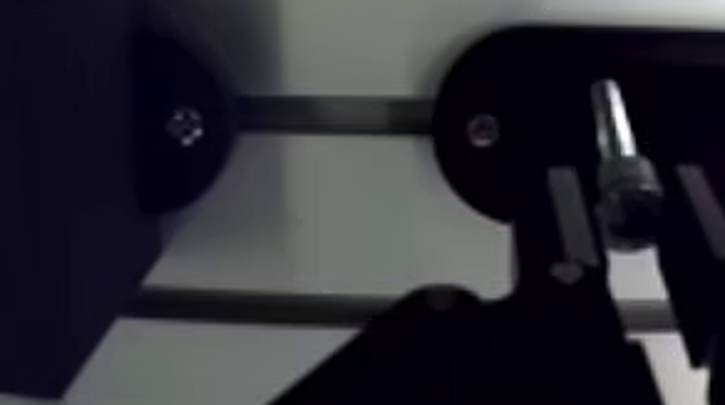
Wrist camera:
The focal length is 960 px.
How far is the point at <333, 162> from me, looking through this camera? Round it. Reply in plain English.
From where the picture was taken, the point at <333, 162> is about 23 cm away.

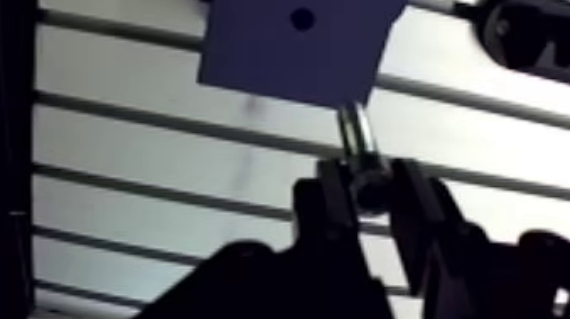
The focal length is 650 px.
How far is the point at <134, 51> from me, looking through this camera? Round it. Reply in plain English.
From where the picture was taken, the point at <134, 51> is about 34 cm away.

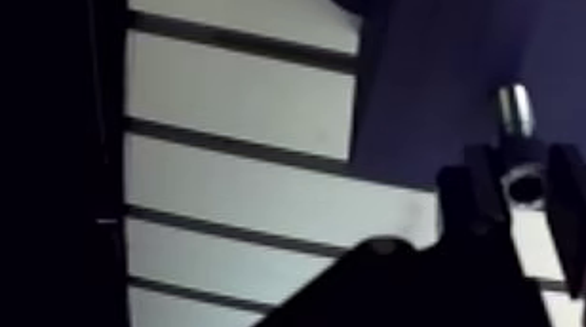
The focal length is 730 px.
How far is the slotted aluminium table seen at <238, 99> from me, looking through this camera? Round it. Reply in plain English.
From where the picture was taken, the slotted aluminium table seen at <238, 99> is about 29 cm away.

